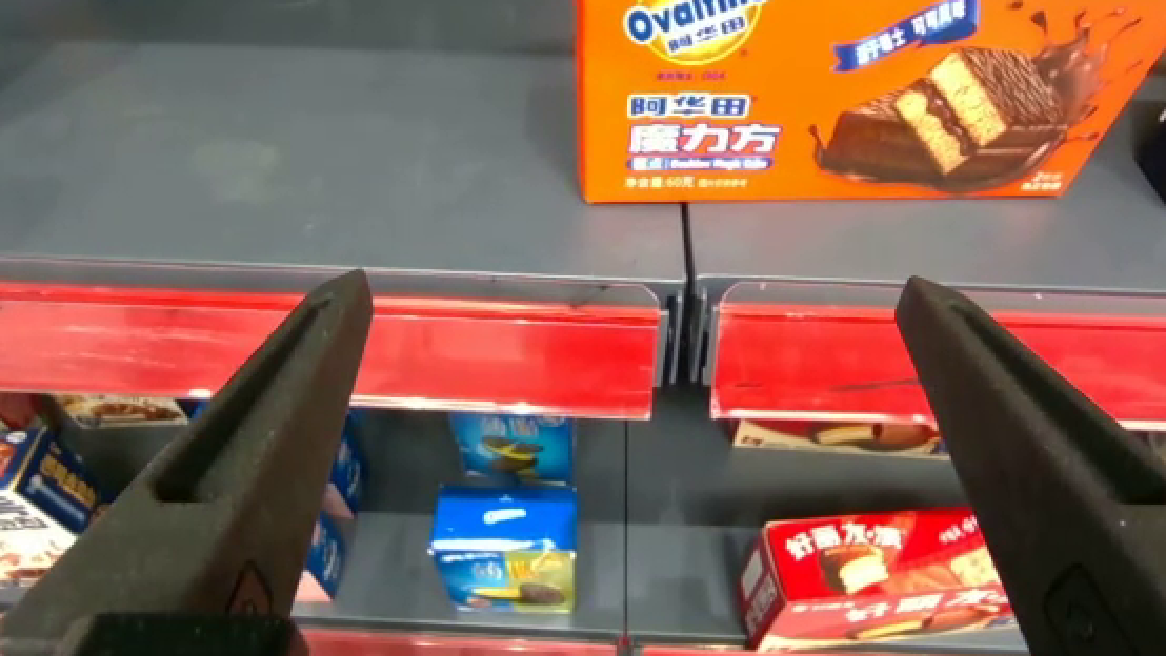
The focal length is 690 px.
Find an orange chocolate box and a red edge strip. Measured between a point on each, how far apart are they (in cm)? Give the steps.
Orange chocolate box: at (870, 66), depth ≈ 22.9 cm
Red edge strip: at (489, 339), depth ≈ 23.8 cm
Difference in the image plane ≈ 15.7 cm
Depth difference = 23.8 - 22.9 = 0.9 cm
Total distance = √(difference in the image plane² + depth difference²) = √(15.7² + 0.9²) = 15.7 cm
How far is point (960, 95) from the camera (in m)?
0.237
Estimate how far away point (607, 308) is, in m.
0.238
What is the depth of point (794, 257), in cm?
25.3
